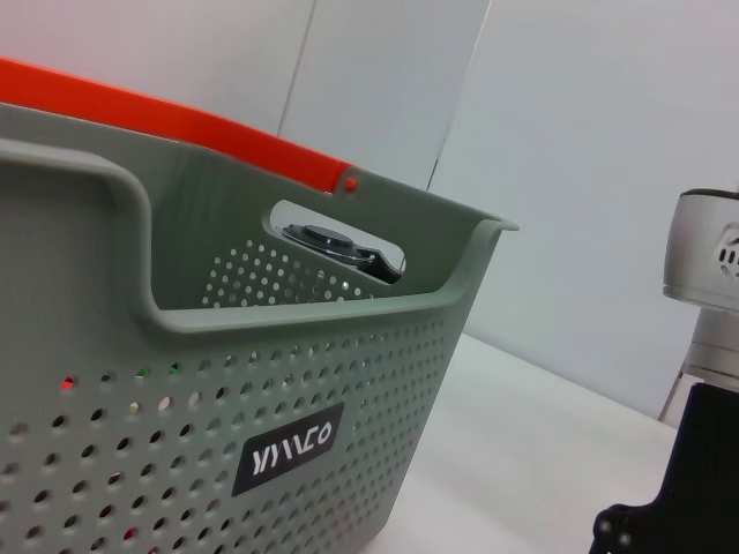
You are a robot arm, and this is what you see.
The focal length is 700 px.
Seen from the camera, pixel x=90, y=526 lies at a depth of 18.6 cm.
In the depth comparison of pixel x=423, y=103 and pixel x=314, y=42, the closer one is pixel x=314, y=42.
The image puts pixel x=359, y=530 at a depth of 35.1 cm.
The depth of pixel x=144, y=121 is 45.4 cm.
Between pixel x=314, y=42 and pixel x=423, y=103, the distance is 26.1 cm.
In camera coordinates, pixel x=520, y=195 has a depth of 93.5 cm.
The image puts pixel x=172, y=147 at a depth of 47.4 cm.
